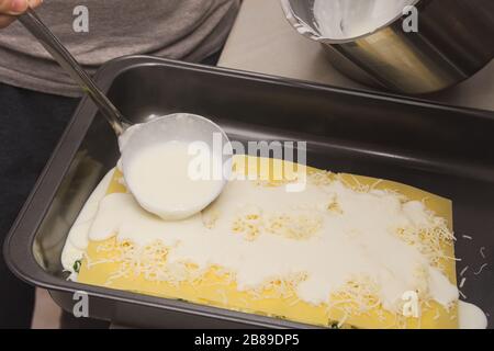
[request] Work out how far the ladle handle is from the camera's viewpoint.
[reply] 31.4 in
